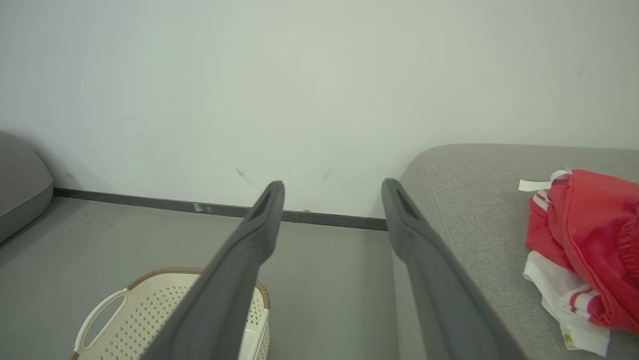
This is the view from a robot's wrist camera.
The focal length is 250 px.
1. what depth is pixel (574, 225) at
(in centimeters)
Roughly 19.5 centimeters.
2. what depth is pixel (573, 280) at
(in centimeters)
Roughly 19.7 centimeters.
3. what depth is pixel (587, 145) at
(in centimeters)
Roughly 48.6 centimeters.
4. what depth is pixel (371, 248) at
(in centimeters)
Roughly 69.6 centimeters.
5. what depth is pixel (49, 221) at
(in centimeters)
Roughly 84.2 centimeters.
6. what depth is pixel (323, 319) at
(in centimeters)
Roughly 54.2 centimeters.
